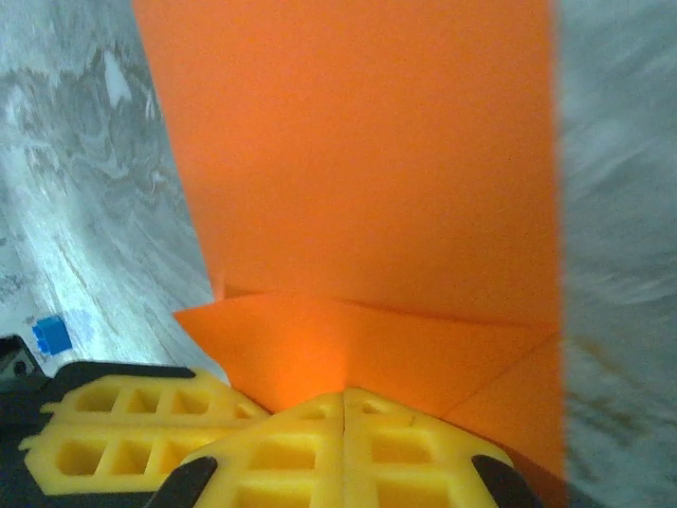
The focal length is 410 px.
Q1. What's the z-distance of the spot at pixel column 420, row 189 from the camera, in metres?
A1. Looks like 0.064 m.

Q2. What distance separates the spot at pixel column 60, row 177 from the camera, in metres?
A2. That's 0.241 m.

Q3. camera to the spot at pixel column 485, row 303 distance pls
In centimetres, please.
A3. I'd say 6.2 cm.

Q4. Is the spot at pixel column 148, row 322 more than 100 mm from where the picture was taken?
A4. yes

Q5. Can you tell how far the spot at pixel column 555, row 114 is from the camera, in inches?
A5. About 1.9 in from the camera.

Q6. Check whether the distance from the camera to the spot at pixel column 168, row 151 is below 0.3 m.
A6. yes

